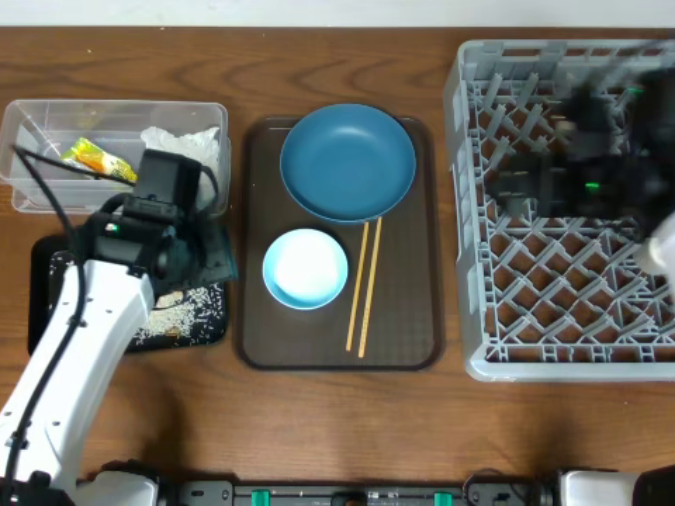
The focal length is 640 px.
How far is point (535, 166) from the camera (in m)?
0.644
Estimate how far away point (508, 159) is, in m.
0.651
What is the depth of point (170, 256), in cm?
55.5
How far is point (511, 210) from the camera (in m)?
0.656
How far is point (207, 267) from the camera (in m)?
0.708
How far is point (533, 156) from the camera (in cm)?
64.8
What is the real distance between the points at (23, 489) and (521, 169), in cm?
51.8
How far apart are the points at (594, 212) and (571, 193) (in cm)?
2.8
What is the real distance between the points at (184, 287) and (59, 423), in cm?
29.1
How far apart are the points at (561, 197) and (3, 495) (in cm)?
55.2
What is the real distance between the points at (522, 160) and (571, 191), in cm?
5.6
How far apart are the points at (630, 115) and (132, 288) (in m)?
0.453
